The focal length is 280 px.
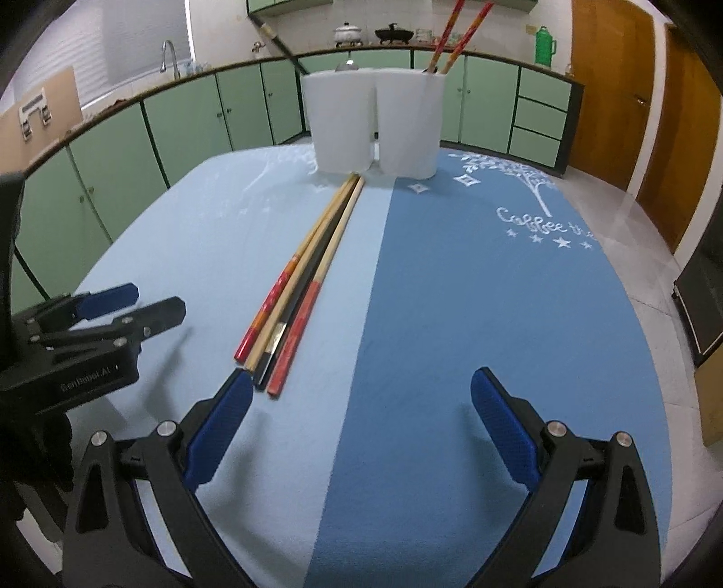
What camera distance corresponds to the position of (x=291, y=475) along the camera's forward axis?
10.5cm

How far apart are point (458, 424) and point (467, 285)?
95mm

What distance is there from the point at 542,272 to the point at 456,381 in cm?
12.1

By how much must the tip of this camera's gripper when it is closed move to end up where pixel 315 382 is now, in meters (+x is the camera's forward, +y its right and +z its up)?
(0.009, -0.026, -0.008)

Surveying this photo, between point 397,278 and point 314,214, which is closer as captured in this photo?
point 397,278

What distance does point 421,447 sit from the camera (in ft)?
0.370

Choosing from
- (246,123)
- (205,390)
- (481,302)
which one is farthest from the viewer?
(246,123)

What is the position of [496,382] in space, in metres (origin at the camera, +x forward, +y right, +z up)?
(0.095, 0.052, -0.034)

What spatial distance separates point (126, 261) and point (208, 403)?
266 mm

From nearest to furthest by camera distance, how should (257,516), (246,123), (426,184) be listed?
1. (257,516)
2. (426,184)
3. (246,123)

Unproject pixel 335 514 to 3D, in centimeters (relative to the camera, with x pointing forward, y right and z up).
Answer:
(9.2, -1.2, -9.5)

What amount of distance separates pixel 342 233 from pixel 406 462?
17.1 centimetres

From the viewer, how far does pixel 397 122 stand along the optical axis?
241 millimetres

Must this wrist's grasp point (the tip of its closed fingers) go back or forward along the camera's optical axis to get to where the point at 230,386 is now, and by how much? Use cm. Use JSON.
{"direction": "back", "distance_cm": 3.6}

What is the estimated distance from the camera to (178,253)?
0.727ft

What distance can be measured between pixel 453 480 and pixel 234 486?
0.103 metres

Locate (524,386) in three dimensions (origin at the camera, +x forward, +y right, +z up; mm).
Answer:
(127, 89, -50)

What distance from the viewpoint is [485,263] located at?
0.632 ft

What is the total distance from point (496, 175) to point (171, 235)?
389mm

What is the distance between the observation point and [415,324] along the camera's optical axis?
6.29 inches

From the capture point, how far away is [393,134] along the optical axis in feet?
0.834

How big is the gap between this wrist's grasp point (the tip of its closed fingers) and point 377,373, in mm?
13

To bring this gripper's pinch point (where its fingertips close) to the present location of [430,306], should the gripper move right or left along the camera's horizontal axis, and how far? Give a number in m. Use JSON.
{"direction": "right", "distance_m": 0.041}

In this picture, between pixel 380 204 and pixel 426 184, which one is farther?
pixel 426 184

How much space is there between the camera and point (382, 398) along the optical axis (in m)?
0.131

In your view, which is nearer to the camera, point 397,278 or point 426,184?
point 397,278

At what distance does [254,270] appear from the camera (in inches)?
7.76
